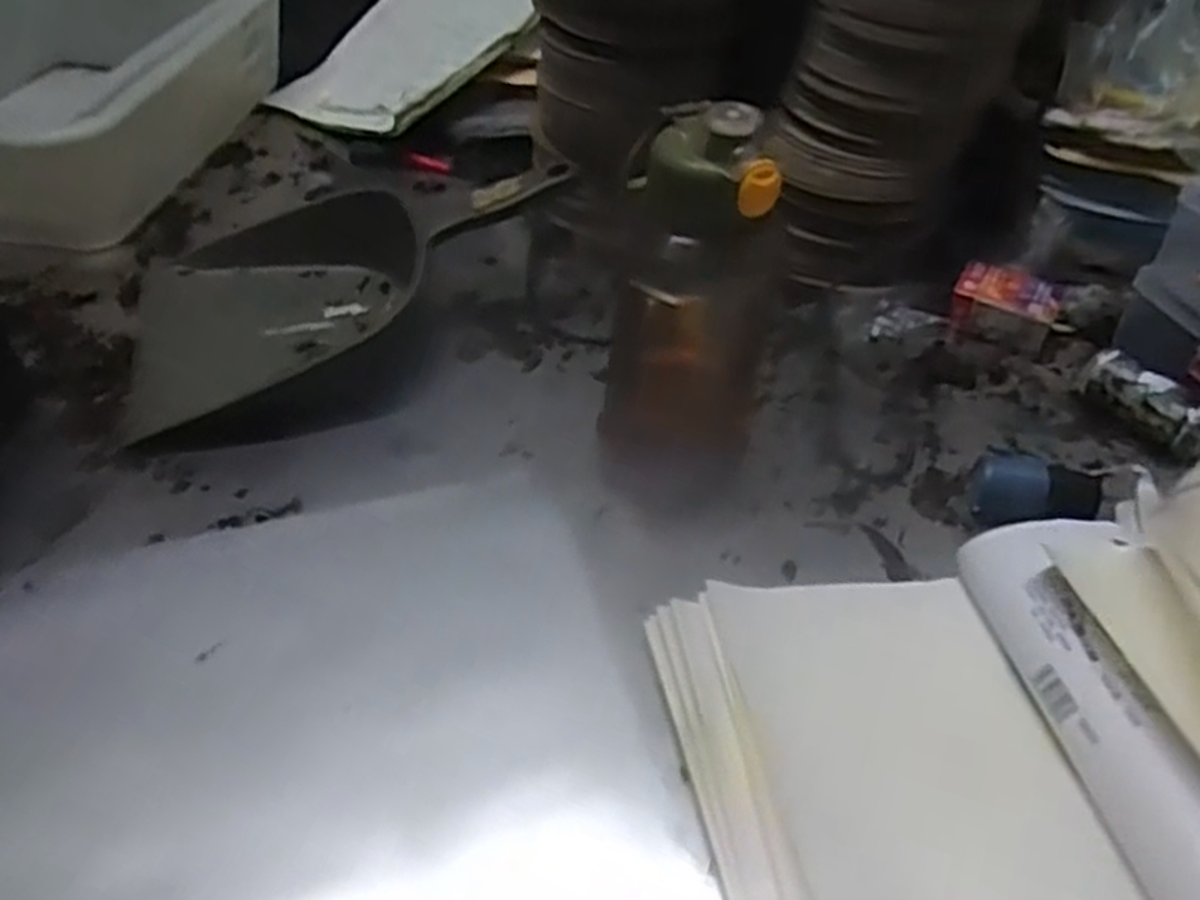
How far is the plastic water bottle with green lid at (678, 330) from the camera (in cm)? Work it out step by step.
Endpoints: (706, 103), (678, 508)
Actual size ≈ 23.8 cm
Size in the image = √((706 − 678)² + (508 − 103)²) = 406 px
Focal length ≈ 950 px
Depth = focal length × actual size ÷ size in the image = 950 × 23.8 ÷ 406 = 55.7 cm
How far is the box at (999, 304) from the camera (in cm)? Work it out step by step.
Endpoints: (954, 285), (1055, 321)
Actual size ≈ 8.3 cm
Size in the image = √((1055 − 954)² + (321 − 285)²) = 107 px
Depth = focal length × actual size ÷ size in the image = 950 × 8.3 ÷ 107 = 73.7 cm
